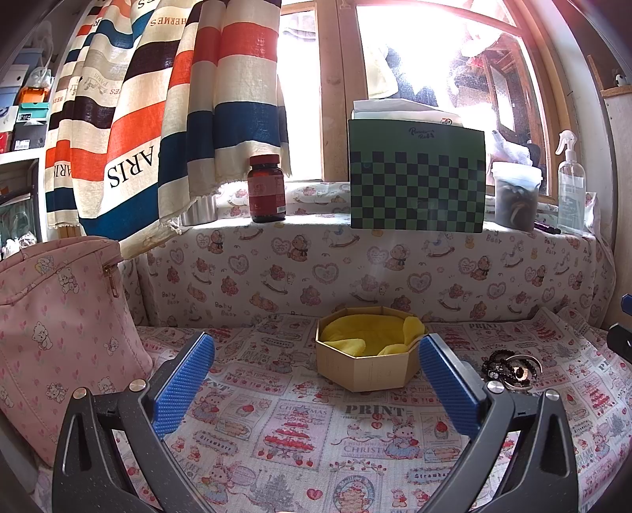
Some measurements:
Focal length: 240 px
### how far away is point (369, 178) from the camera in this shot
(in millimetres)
263

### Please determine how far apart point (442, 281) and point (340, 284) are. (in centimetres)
14.9

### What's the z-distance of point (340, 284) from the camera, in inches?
13.4

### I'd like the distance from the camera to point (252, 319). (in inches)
15.3

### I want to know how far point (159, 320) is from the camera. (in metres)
0.396

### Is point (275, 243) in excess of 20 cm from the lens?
yes

